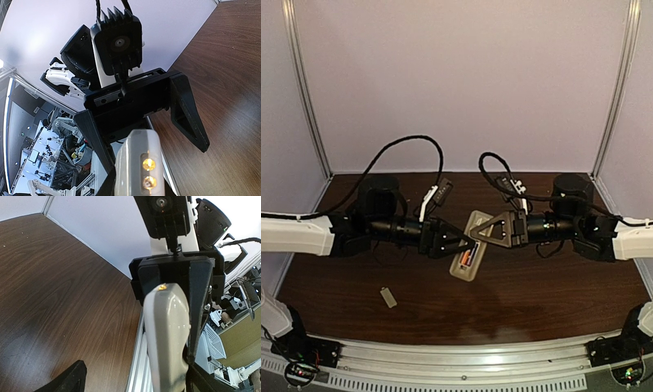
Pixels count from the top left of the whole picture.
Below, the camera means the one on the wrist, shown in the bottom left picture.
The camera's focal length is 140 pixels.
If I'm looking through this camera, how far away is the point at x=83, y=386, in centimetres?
About 8.6 centimetres from the camera.
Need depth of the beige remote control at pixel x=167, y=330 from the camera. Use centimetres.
The camera is 6.1 centimetres from the beige remote control at pixel x=167, y=330.
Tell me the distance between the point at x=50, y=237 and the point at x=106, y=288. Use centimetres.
Straight line: 32.5 centimetres.
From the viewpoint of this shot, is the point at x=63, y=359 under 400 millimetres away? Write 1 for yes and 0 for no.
1
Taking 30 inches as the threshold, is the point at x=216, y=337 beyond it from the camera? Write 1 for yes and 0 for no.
1
